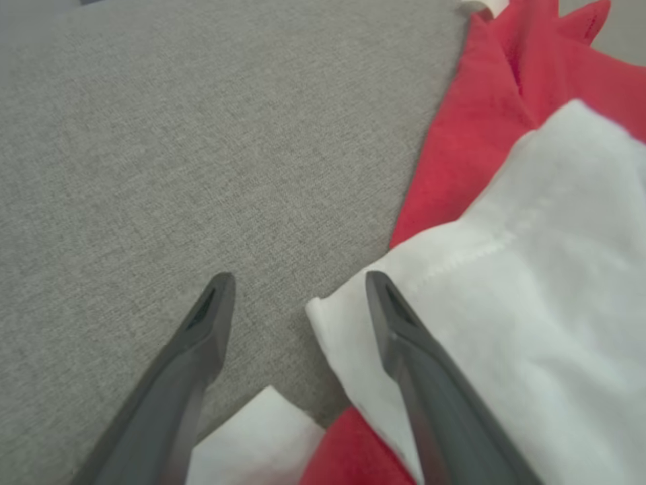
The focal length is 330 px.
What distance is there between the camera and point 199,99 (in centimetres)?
16.7

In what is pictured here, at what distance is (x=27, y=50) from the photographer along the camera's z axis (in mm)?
174

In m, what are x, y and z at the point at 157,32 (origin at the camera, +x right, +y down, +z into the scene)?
(-0.098, -0.124, 0.192)

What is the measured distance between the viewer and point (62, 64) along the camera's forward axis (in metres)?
0.170

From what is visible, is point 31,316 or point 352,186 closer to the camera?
point 31,316

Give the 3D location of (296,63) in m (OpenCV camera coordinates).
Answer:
(-0.015, -0.102, 0.191)

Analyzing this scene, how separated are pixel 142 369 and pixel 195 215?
62 mm

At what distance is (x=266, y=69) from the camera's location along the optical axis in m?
0.185

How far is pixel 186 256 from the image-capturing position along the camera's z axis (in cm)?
12.7

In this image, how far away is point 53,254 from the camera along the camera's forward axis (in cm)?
11.9

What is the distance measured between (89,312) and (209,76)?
0.133 metres

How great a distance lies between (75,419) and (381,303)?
0.338 ft

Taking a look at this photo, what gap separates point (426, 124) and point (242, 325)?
14.3cm

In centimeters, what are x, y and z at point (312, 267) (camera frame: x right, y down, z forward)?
(-0.4, 1.0, 13.3)

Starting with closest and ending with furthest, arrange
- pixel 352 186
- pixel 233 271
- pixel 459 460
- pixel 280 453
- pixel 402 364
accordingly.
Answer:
pixel 459 460 → pixel 402 364 → pixel 280 453 → pixel 233 271 → pixel 352 186

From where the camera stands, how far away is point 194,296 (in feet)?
0.394

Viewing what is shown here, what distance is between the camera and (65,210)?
0.419 feet

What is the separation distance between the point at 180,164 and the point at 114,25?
0.123 metres

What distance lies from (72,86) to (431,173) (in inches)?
7.25

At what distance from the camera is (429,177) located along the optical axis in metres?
0.156

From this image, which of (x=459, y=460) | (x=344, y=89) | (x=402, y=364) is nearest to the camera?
(x=459, y=460)

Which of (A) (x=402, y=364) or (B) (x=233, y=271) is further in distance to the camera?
(B) (x=233, y=271)

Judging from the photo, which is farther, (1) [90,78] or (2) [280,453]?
(1) [90,78]
